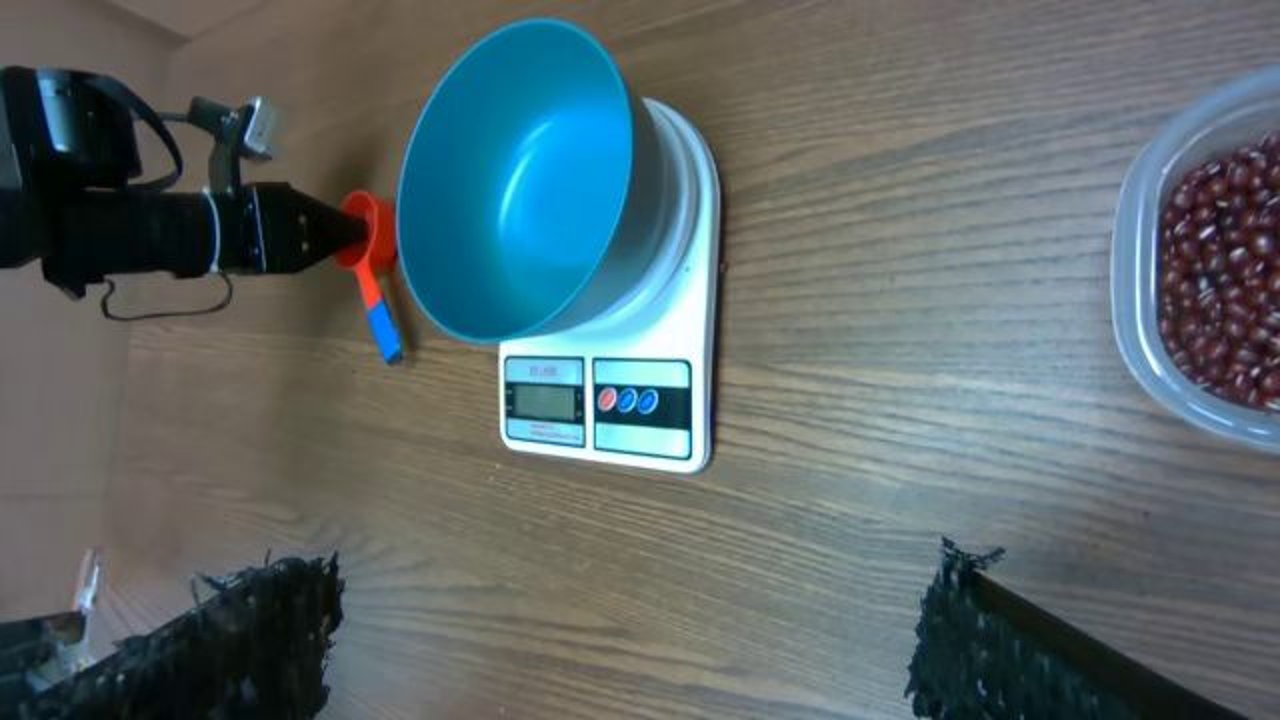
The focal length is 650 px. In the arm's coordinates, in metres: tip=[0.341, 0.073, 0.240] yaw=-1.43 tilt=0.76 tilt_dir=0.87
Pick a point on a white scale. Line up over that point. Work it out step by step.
White scale: at (607, 381)
Where the gripper would land: (918, 485)
Offset right in the picture ≈ -0.167 m
Offset up in the picture ≈ 0.054 m
Picture right, in the arm's axes = (cos(yaw), sin(yaw)) = (cos(-1.43), sin(-1.43)) = (0.140, -0.990)
Picture up, in the arm's axes = (-sin(yaw), cos(yaw)) = (0.990, 0.140)
Move = offset right × picture right + offset up × picture up = -0.167 × (0.140, -0.990) + 0.054 × (0.990, 0.140) = (0.030, 0.173) m
Target = tip + move = (0.341, 0.073) + (0.030, 0.173) = (0.371, 0.246) m
Distance to move = √(0.030² + 0.173²) = 0.176 m
Lined up to begin with (within 0.02 m)? 0.176 ≥ 0.02, so no
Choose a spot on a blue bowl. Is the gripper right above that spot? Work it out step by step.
Blue bowl: at (531, 179)
Where the gripper would land: (918, 485)
Offset right in the picture ≈ -0.211 m
Offset up in the picture ≈ 0.180 m
Picture right, in the arm's axes = (cos(yaw), sin(yaw)) = (cos(-1.43), sin(-1.43)) = (0.140, -0.990)
Picture up, in the arm's axes = (-sin(yaw), cos(yaw)) = (0.990, 0.140)
Move = offset right × picture right + offset up × picture up = -0.211 × (0.140, -0.990) + 0.180 × (0.990, 0.140) = (0.149, 0.234) m
Target = tip + move = (0.341, 0.073) + (0.149, 0.234) = (0.490, 0.307) m
Distance to move = √(0.149² + 0.234²) = 0.277 m
Lined up (within 0.02 m)? 0.277 ≥ 0.02, so no
